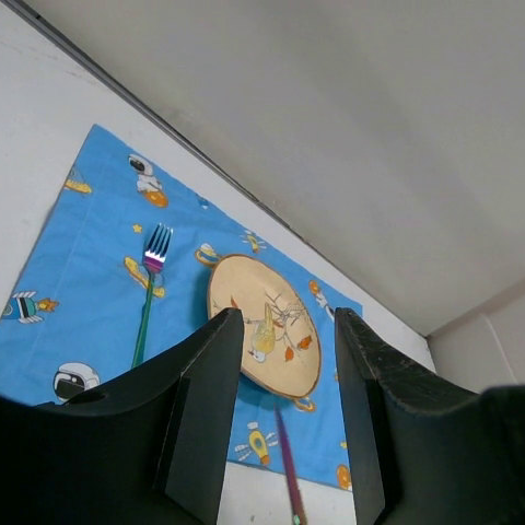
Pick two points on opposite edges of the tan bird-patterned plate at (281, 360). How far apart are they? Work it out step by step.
Physical size: about 20.2 cm
Edge pixels: (225, 257), (307, 395)
Size in the image = sqrt((307 - 225)^2 + (395 - 257)^2) = 161 px
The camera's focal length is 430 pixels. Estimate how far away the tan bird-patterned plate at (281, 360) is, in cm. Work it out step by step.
Distance from the camera = focal length * physical size / size in the image = 430 * 20.2 / 161 = 54.0 cm
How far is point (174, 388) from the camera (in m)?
0.079
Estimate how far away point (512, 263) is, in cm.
96.0
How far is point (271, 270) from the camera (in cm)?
60.8
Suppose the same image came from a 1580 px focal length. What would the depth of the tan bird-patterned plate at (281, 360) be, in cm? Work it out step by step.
Distance from the camera = focal length * physical size / size in the image = 1580 * 20.2 / 161 = 198.2 cm
